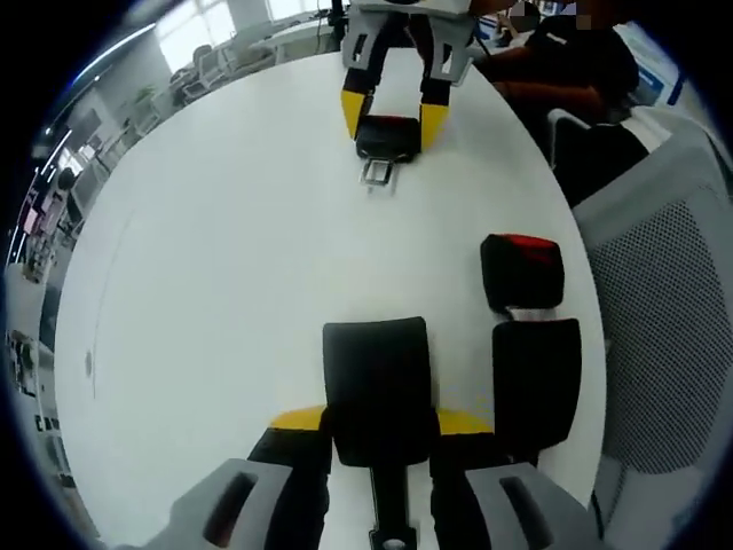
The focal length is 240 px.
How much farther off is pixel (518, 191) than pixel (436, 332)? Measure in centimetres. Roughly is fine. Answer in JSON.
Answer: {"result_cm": 3}
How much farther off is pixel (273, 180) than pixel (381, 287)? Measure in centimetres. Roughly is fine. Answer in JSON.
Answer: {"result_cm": 4}
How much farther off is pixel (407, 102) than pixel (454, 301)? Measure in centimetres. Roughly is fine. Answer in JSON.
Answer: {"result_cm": 8}
